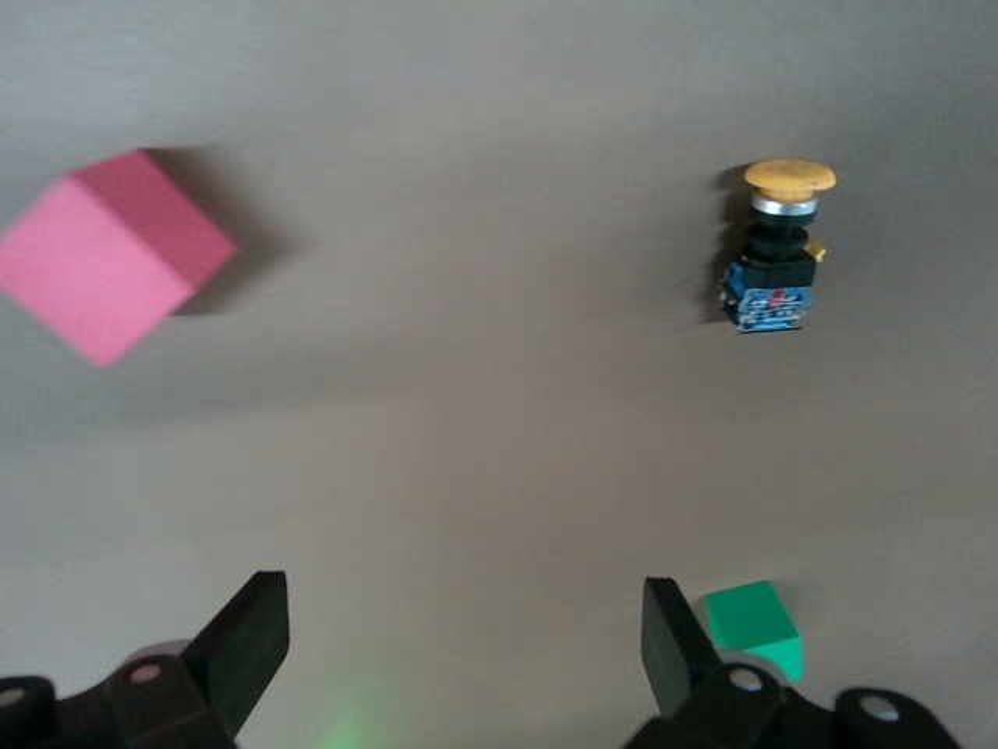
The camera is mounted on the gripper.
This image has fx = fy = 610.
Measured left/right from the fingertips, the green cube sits 0.183 meters right.
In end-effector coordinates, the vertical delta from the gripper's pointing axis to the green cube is 0.127 meters down.
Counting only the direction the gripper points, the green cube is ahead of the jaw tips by 0.254 meters.
